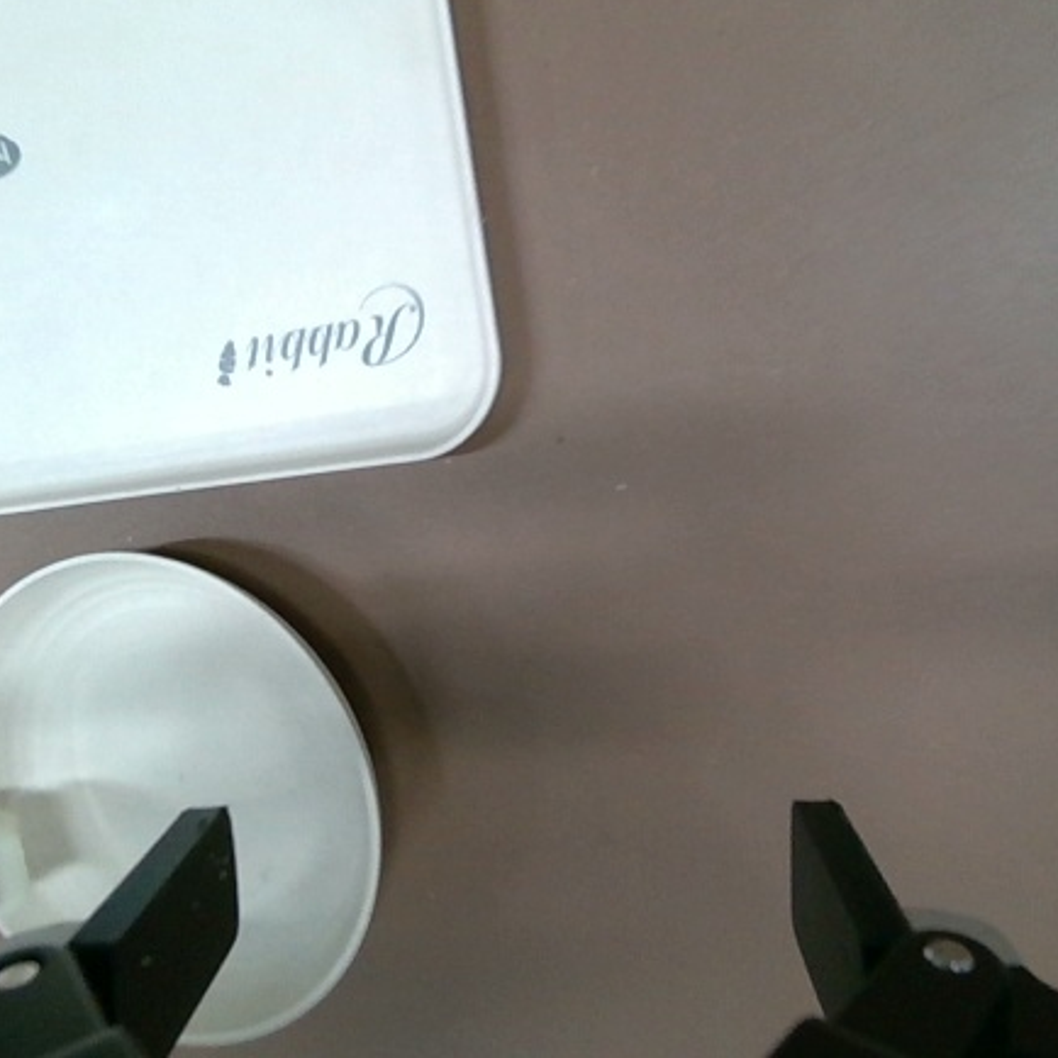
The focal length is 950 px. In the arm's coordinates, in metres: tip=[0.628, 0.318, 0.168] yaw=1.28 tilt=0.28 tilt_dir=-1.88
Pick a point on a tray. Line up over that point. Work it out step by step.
Tray: pixel (135, 205)
Going straight down, the gripper lands at: (675, 597)
Error right in the image ≈ -0.202 m
Error up in the image ≈ 0.143 m
Image right, in the arm's axes = (cos(yaw), sin(yaw)) = (cos(1.28), sin(1.28)) = (0.287, 0.958)
Image up, in the arm's axes = (-sin(yaw), cos(yaw)) = (-0.958, 0.287)
Move = error right × image right + error up × image up = -0.202 × (0.287, 0.958) + 0.143 × (-0.958, 0.287) = (-0.195, -0.152) m
New position = tip + move = (0.628, 0.318) + (-0.195, -0.152) = (0.433, 0.166) m
Distance to move = √((-0.195)² + (-0.152)²) = 0.247 m
Lined up already (within 0.02 m)? 0.247 ≥ 0.02, so no
